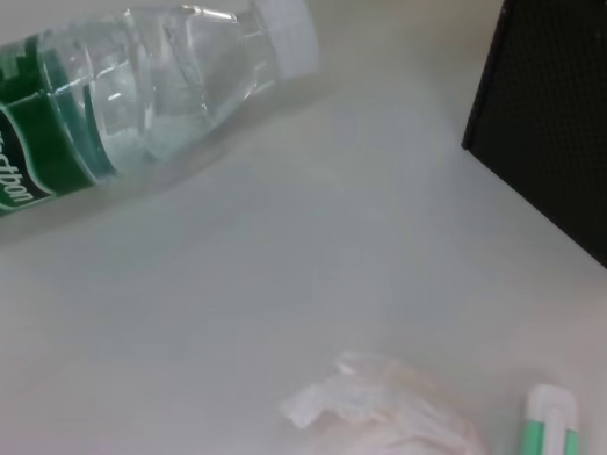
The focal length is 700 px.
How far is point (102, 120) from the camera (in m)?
0.25
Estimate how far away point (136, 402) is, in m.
0.25
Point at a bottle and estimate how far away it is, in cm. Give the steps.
Pixel: (72, 107)
Endpoints: (58, 28), (105, 181)
Size in pixels = √((105 - 58)² + (181 - 28)²) = 160 px
True size ≈ 5.8 cm
Distance = focal length · true size / size in pixels = 700 · 5.8 / 160 = 25.4 cm
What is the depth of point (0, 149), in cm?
24.3
